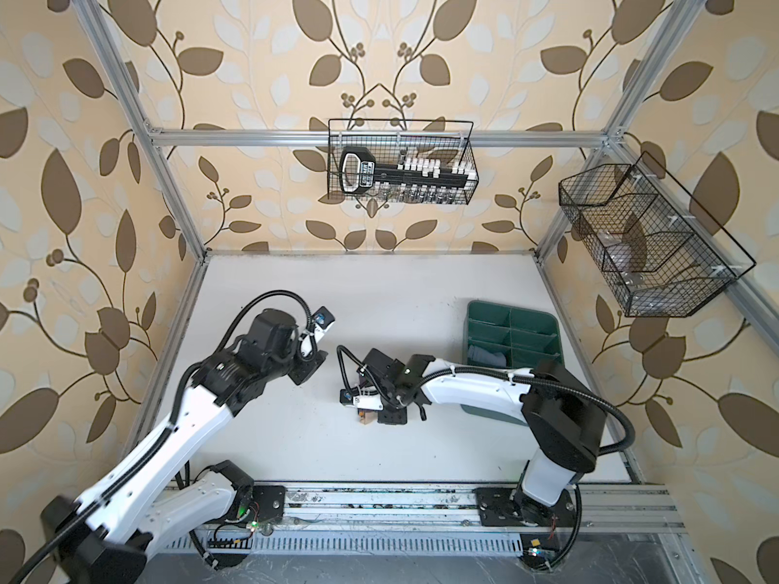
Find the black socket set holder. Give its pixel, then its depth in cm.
(411, 178), 84.3 cm
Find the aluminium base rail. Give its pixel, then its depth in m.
(621, 518), 0.748 m
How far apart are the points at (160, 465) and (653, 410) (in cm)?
99.8
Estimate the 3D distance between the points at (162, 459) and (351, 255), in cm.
89.8
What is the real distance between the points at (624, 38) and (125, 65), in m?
1.111
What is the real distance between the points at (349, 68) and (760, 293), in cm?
87.8
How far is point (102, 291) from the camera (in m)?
0.793
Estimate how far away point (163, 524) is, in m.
0.495
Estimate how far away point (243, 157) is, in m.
0.993
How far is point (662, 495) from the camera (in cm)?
77.8
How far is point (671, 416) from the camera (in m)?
0.769
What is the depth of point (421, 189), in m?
0.882
